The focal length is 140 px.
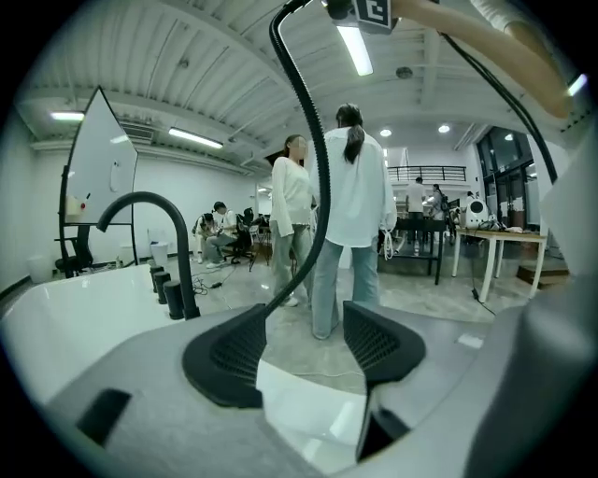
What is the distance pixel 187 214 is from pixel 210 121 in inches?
90.31

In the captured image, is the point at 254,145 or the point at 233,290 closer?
the point at 233,290

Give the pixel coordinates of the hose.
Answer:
(323,174)

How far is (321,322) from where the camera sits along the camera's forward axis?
0.830 meters

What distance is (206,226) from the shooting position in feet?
8.890

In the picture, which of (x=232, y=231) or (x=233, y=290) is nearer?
(x=233, y=290)

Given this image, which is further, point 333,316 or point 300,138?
point 300,138

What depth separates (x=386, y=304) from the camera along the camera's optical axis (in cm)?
121.7

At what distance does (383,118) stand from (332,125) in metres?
0.967

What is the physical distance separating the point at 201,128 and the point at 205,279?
3.025 m

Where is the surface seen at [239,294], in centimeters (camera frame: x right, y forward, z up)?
(-71.4, 145.4, -65.4)

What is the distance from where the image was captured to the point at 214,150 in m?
3.162

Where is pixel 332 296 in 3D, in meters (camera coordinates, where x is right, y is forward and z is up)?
(0.182, 0.829, -0.371)

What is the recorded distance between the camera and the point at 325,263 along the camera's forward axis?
802 mm

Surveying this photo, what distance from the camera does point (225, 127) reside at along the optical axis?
7.414 feet

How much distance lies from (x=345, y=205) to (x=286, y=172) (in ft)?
1.869

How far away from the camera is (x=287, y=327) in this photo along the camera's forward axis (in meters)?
0.973

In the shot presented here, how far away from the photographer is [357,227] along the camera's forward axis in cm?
70.9
